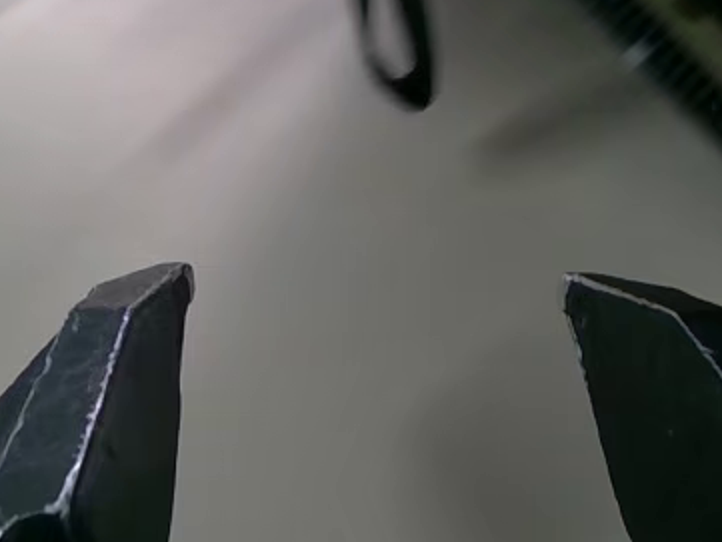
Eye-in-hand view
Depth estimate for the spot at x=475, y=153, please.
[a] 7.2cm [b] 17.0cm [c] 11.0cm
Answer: [b]
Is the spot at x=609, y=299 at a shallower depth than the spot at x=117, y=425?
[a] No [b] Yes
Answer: [a]
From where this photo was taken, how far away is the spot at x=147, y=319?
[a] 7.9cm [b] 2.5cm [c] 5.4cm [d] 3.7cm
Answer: [a]
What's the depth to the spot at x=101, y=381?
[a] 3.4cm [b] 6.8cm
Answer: [b]
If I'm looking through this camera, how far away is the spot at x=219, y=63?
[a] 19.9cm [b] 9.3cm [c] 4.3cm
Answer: [a]
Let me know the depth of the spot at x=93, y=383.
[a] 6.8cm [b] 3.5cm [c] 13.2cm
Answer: [a]
